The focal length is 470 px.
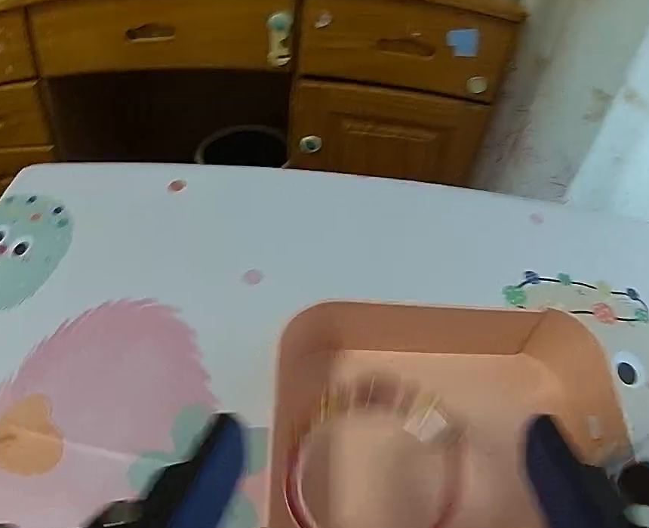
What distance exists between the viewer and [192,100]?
1114 millimetres

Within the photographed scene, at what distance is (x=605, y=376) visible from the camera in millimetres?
207

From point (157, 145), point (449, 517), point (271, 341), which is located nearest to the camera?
point (449, 517)

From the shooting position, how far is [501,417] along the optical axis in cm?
23.8

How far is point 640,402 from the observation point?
0.809ft

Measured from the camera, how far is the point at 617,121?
389 mm

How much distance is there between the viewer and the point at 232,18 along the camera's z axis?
640 mm

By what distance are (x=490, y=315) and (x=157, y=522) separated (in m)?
0.202

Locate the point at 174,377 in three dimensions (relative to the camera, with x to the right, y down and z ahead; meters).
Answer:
(-0.085, 0.061, 0.246)

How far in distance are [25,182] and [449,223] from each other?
365 millimetres

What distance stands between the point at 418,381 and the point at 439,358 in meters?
0.021

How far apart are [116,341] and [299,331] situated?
11.8 cm

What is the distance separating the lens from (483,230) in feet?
1.123

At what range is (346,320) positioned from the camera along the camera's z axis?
241 mm

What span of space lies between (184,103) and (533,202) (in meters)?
0.998

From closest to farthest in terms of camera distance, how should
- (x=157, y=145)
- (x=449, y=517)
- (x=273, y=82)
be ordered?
(x=449, y=517), (x=273, y=82), (x=157, y=145)

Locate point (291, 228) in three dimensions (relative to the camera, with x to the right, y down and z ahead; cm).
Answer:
(-2.3, -2.5, 32.7)

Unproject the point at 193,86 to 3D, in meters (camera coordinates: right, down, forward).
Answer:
(-0.334, -0.443, 1.073)

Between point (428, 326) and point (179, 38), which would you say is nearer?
point (428, 326)

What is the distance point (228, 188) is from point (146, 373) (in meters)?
0.162

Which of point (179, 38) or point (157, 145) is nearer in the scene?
point (179, 38)

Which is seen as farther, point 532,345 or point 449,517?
point 532,345

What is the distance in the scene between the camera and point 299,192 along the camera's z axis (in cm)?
35.2
